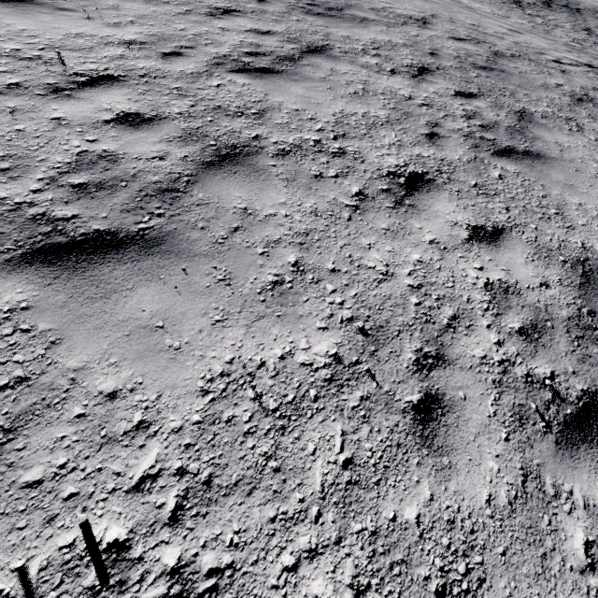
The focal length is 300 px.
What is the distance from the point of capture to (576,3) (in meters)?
55.4

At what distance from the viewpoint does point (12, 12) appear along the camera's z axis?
15.1 feet

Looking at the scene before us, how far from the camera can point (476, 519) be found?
174cm

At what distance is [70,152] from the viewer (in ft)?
9.46

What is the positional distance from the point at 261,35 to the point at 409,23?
503cm

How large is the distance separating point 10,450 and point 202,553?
114cm

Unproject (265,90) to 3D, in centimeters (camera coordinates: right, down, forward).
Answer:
(-48, -303, 434)

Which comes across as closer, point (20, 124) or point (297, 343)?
point (297, 343)

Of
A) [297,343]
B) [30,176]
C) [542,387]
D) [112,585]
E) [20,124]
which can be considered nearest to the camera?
[112,585]

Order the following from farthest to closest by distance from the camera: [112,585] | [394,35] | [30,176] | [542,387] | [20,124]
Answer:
[394,35]
[20,124]
[30,176]
[542,387]
[112,585]

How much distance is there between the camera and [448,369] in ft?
7.43

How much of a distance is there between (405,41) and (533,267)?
22.6ft

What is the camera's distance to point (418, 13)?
8.99m

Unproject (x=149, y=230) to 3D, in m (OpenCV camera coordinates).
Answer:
(-1.26, -0.58, 2.54)

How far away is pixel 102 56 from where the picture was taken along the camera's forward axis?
414 cm

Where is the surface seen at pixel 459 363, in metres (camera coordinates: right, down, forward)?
(1.24, 0.50, 2.32)

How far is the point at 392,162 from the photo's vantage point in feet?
12.5

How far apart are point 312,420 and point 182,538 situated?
0.89 meters

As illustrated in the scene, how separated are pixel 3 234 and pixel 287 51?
17.9ft

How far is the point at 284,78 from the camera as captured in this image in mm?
4684

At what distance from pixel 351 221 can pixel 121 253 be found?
209 cm

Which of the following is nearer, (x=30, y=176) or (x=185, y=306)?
(x=185, y=306)

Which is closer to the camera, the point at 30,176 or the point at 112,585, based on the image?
the point at 112,585
